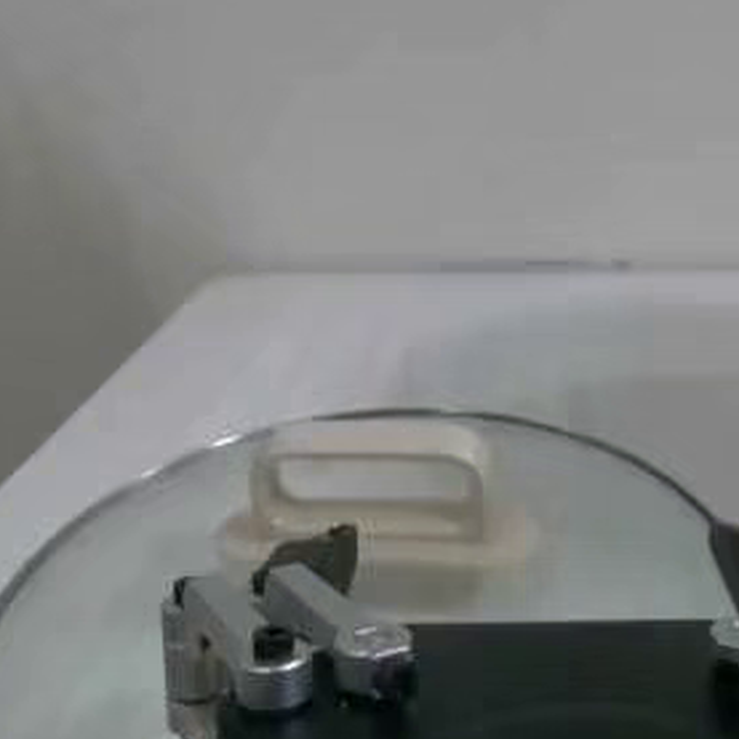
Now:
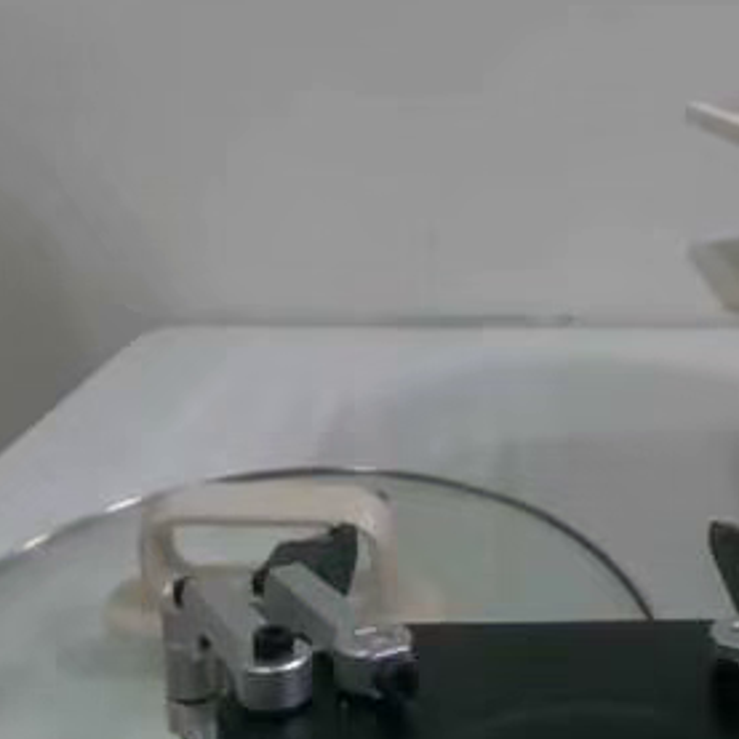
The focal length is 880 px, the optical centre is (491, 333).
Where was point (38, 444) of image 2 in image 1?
[123, 390]
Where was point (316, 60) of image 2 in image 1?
[371, 6]
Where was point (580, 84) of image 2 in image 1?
[637, 24]
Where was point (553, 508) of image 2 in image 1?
[625, 445]
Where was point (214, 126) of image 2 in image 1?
[272, 76]
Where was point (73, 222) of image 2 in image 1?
[136, 175]
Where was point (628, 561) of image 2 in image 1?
[703, 495]
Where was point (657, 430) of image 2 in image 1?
[721, 370]
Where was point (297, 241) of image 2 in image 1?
[355, 189]
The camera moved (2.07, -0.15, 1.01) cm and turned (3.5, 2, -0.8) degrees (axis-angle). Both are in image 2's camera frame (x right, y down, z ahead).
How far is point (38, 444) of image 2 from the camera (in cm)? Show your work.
Same point in image 1: (123, 390)
Lens distortion: small
Without the rotation = (123, 390) rotated by (-3.5, -2, 0.8) degrees = (83, 440)
Parallax in x = 83 - 38 = 45 px
Pixels from centre = 83 - 491 = -408 px
Depth = (focal length * move right - pixels from centre * move ahead) / parallax = (880 * 2.07 - (-408) * 1.01) / 45 = (1821.6 - (-412.08)) / 45 = 2233.68 / 45 = 49.6 cm
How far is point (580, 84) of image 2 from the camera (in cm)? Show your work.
Same point in image 1: (637, 24)
Lens distortion: small
Without the rotation = (637, 24) rotated by (-3.5, -2, 0.8) degrees = (607, 86)
Parallax in x = 607 - 580 = 27 px
Pixels from centre = 607 - 491 = 116 px
Depth = (focal length * move right - pixels from centre * move ahead) / parallax = (880 * 2.07 - 116 * 1.01) / 27 = (1821.6 - 117.16) / 27 = 1704.44 / 27 = 63.1 cm
